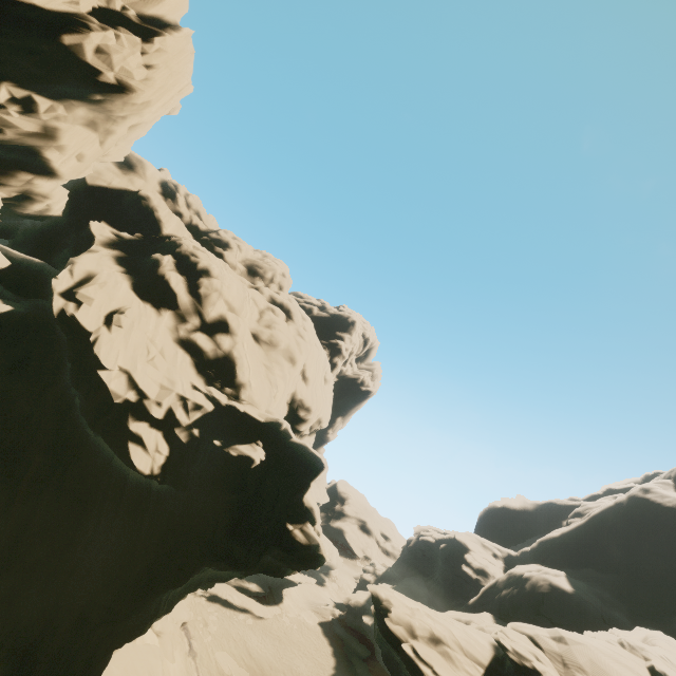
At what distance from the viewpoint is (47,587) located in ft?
46.8

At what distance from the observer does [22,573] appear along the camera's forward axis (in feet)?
45.4

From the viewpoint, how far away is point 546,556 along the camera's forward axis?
1893 inches

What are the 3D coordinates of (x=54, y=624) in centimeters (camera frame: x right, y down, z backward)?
(-1168, 1181, -1392)

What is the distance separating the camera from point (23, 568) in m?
13.3

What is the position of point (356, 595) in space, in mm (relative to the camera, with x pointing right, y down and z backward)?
(2758, 38380, -50438)

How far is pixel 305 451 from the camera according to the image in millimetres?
19250

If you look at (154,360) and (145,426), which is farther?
(154,360)

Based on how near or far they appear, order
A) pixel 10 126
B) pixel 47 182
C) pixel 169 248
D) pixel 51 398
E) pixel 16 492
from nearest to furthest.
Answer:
pixel 16 492
pixel 51 398
pixel 10 126
pixel 47 182
pixel 169 248

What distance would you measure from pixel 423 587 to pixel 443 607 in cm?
349

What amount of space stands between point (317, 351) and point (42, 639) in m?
26.0

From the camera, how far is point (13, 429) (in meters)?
15.0

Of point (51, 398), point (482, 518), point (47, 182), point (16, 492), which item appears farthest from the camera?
point (482, 518)

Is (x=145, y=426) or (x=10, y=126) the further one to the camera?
(x=10, y=126)

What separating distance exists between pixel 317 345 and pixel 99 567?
24.1 metres

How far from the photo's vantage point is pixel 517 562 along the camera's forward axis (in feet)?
174

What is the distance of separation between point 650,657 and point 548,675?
24.7 feet

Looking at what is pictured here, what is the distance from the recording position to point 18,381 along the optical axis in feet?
51.8

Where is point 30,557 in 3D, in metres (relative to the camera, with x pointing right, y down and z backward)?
(-12.29, 8.75, -13.49)

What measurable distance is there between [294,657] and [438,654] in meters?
27.7

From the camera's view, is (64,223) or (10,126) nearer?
(10,126)

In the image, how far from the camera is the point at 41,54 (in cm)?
1748

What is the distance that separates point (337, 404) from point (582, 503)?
47.7m
